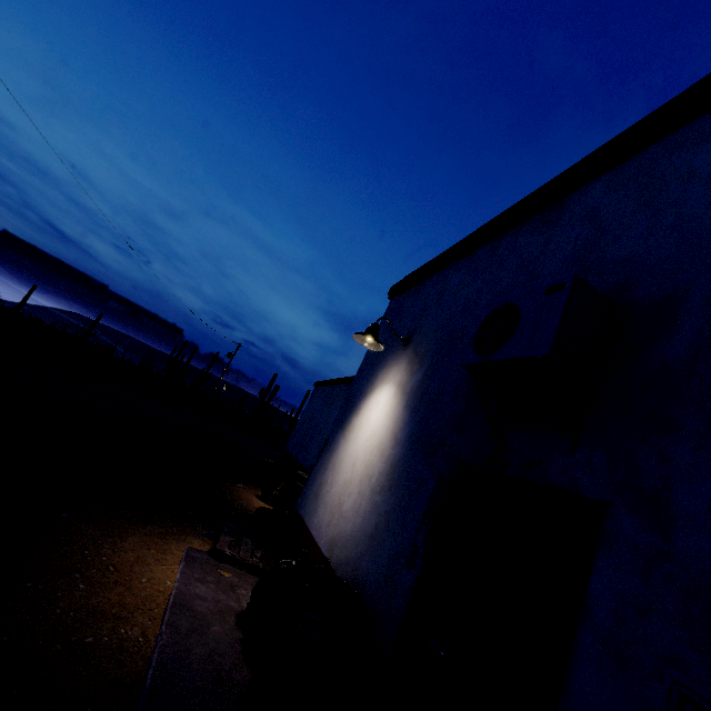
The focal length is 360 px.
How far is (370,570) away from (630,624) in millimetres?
2095

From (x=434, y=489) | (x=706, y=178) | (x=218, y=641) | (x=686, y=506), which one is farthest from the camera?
(x=218, y=641)

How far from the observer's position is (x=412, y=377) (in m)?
4.24

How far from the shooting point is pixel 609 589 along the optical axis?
4.95 feet

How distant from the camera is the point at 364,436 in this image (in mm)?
4641

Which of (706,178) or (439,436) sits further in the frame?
(439,436)

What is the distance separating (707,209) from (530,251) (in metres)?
1.40

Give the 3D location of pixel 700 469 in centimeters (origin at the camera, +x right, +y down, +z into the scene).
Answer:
(139, 46, 144)

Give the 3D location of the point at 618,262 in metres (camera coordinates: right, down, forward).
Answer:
(1.73, -0.61, 2.34)

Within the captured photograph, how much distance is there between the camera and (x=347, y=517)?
396cm

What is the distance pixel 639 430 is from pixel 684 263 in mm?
977

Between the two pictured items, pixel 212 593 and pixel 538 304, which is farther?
pixel 212 593

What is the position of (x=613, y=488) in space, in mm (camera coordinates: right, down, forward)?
(1226, 630, 1688)

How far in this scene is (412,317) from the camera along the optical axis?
5.25 meters

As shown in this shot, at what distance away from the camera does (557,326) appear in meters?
1.93

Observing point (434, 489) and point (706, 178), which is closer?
point (706, 178)

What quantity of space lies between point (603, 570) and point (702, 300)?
138cm

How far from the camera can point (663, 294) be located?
6.38ft

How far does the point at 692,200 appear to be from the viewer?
2074 millimetres

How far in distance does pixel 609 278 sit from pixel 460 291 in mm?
1962

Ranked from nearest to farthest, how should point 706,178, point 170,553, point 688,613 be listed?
point 688,613 → point 706,178 → point 170,553

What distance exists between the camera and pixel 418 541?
2.72m

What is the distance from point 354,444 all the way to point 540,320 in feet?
10.7
